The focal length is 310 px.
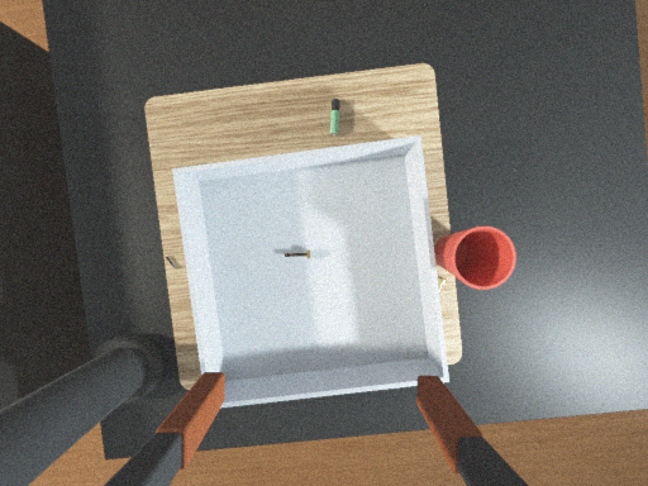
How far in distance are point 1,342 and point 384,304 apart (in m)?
0.602

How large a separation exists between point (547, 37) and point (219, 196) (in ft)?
1.568

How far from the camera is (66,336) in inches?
24.20

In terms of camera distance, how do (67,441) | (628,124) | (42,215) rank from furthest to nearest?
(42,215) → (628,124) → (67,441)

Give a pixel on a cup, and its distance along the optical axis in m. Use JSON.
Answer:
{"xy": [477, 256], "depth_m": 0.392}

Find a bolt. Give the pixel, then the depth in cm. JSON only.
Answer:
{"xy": [299, 255], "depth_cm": 41.4}

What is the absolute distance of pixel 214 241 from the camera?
423mm

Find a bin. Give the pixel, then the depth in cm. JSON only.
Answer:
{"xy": [325, 298], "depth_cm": 42.3}

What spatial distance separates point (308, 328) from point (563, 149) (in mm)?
413

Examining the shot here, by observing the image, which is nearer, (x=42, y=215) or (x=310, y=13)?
(x=310, y=13)

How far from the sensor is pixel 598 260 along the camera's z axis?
16.39 inches

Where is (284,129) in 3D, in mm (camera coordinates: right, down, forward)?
(-53, -152, 419)

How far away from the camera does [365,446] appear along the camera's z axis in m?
1.324

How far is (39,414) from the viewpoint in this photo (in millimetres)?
267

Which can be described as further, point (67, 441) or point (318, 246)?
point (318, 246)

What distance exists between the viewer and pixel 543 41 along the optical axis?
16.06 inches

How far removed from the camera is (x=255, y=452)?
4.382 ft

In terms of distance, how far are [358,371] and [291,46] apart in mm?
437

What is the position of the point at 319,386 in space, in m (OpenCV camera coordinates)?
(-0.005, 0.175, 0.381)

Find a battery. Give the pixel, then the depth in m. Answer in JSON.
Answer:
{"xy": [334, 117], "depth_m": 0.406}

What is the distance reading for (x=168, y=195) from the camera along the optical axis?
16.75 inches
